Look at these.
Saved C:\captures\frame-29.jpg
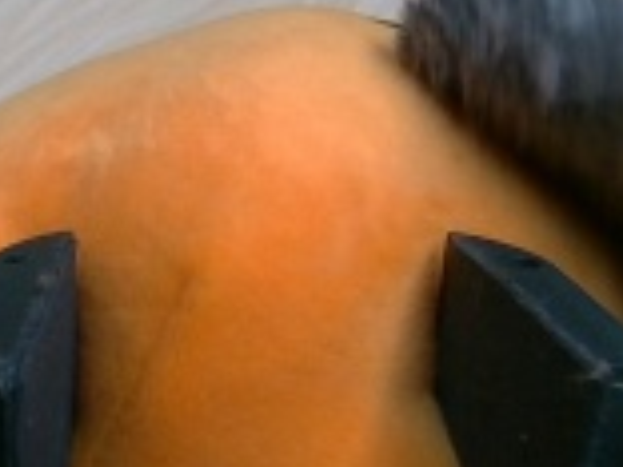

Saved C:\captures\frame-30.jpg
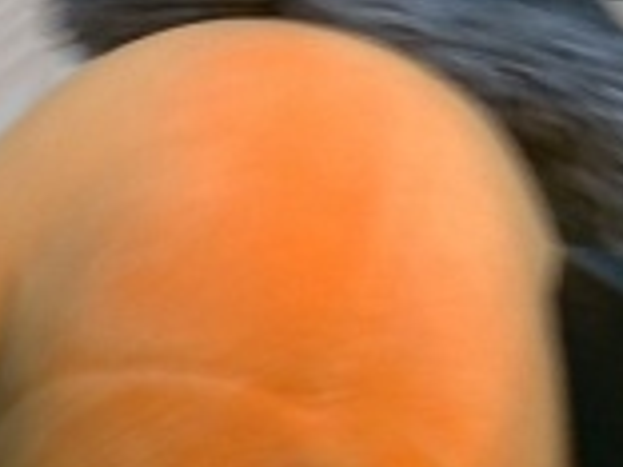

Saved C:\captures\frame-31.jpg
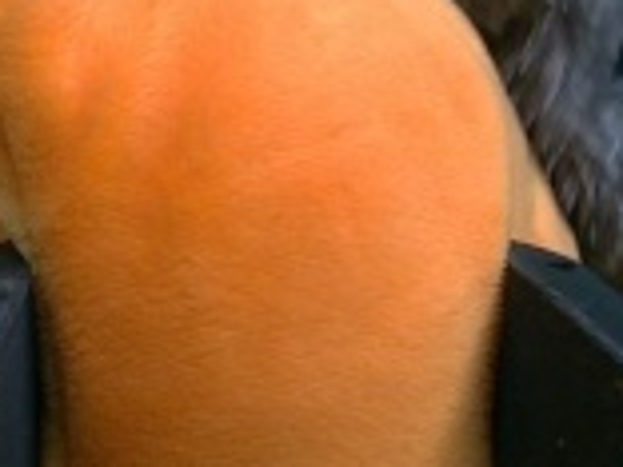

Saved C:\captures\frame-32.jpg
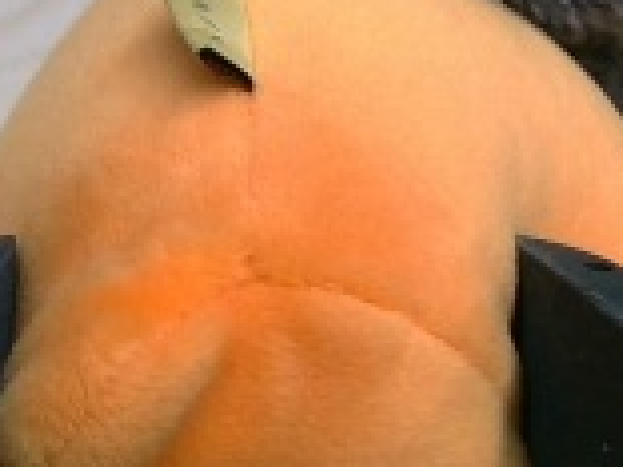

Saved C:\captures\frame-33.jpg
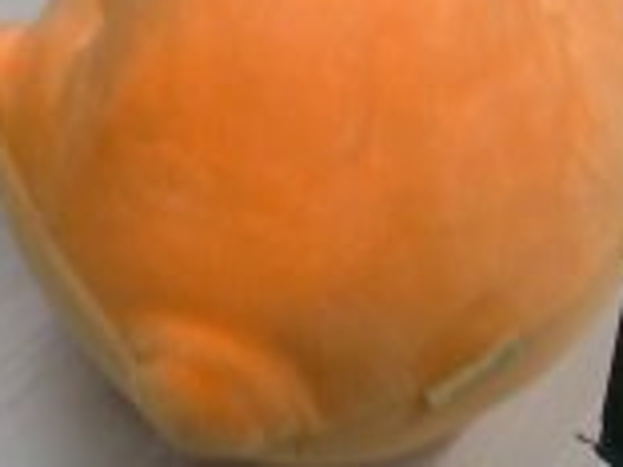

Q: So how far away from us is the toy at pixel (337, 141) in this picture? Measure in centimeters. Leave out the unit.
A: 12.3
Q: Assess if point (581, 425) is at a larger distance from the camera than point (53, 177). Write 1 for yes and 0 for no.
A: 1
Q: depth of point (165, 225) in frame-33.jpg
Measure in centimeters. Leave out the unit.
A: 12.5
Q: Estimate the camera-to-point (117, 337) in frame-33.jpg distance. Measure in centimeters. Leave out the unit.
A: 13.3
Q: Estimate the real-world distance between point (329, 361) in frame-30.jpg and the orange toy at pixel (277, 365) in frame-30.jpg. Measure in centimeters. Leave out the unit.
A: 0.5
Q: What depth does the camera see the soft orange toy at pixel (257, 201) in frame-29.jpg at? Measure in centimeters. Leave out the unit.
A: 9.7
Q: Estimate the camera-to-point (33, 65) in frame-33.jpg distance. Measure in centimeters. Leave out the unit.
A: 14.2
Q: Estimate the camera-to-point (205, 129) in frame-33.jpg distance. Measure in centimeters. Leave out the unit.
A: 12.3
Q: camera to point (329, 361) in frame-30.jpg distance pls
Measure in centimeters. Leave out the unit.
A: 8.1
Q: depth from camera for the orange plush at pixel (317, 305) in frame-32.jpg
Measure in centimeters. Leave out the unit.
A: 7.9
